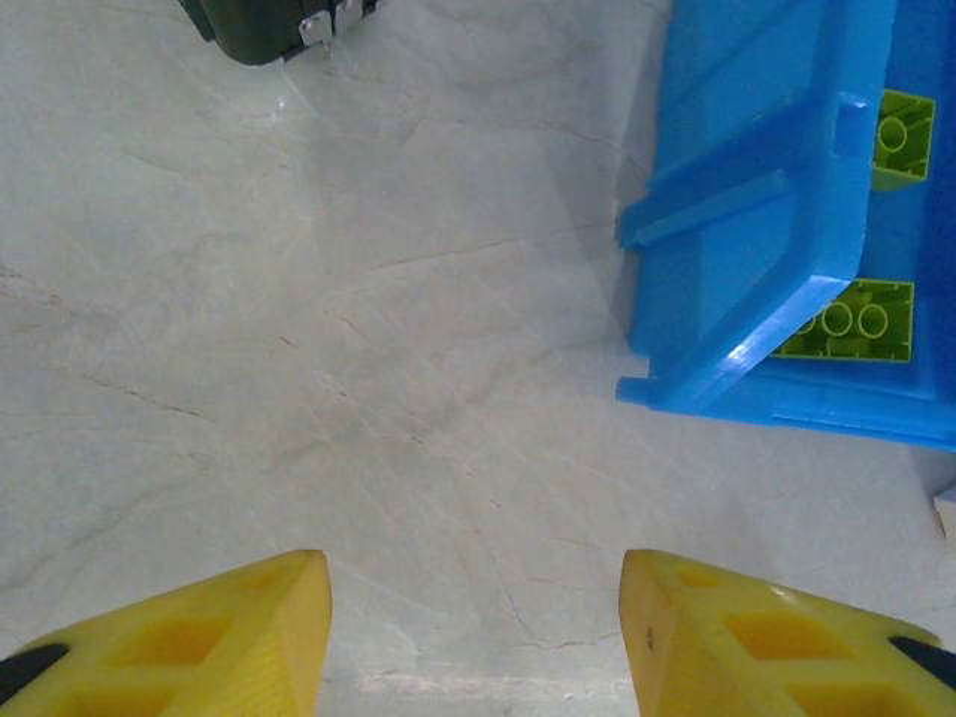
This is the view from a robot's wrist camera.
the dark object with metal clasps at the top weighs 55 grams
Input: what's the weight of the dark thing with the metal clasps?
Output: 55 grams
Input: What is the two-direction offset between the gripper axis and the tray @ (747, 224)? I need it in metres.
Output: 0.071 m to the right / 0.038 m up.
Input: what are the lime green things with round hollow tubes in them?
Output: toy building bricks
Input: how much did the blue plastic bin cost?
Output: can't tell from the photo
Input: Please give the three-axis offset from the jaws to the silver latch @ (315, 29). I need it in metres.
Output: 0.049 m to the left / 0.086 m up / 0.143 m forward.
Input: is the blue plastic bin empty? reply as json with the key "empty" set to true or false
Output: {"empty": false}
